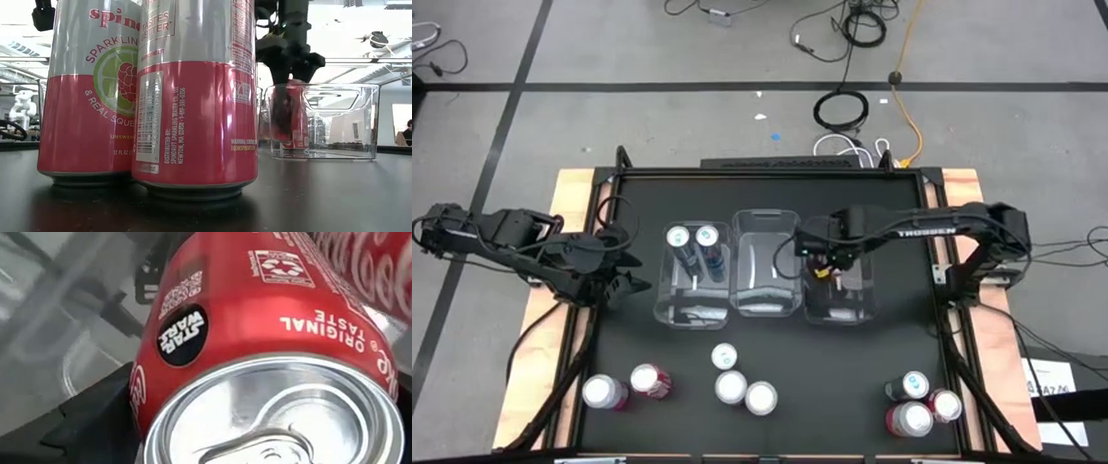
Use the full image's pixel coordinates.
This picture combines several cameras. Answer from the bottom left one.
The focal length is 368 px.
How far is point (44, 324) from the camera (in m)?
0.21
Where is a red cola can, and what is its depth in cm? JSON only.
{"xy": [256, 332], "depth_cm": 6.6}
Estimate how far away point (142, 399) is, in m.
0.08
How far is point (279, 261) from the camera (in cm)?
8.5
